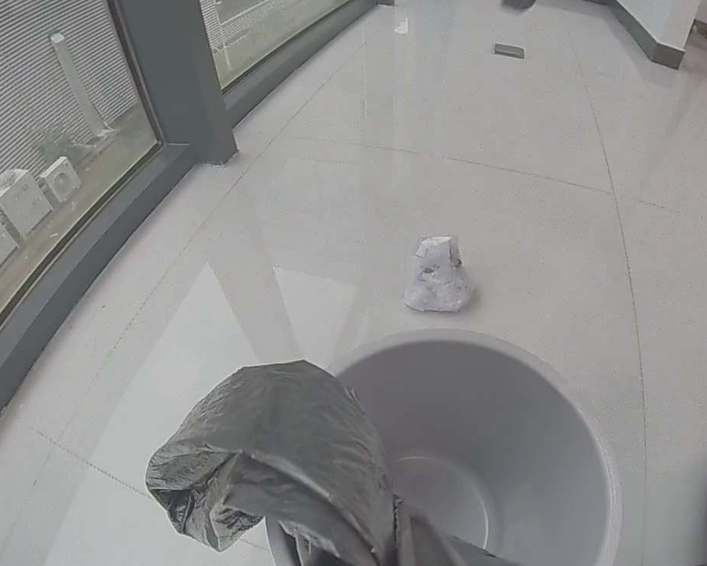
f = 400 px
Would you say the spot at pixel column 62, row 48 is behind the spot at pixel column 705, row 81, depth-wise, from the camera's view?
Nope
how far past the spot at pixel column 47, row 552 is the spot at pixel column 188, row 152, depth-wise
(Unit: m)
0.453 meters
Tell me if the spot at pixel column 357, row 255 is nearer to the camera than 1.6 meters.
Yep
